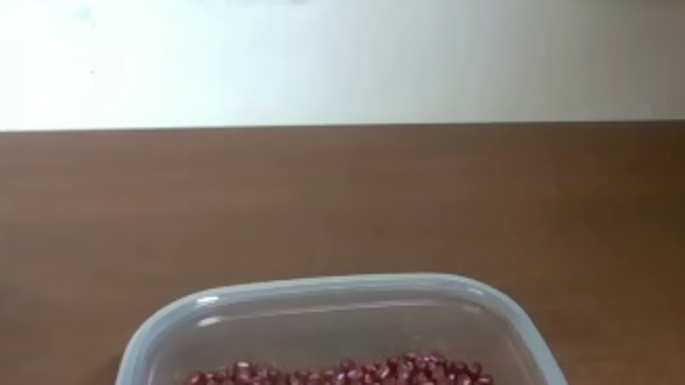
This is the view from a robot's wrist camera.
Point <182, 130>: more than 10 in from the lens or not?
Yes.
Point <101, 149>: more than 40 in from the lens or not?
No.
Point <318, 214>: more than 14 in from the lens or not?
Yes.
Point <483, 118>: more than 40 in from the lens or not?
No.
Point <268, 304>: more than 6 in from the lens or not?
Yes.
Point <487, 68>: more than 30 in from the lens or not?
No.
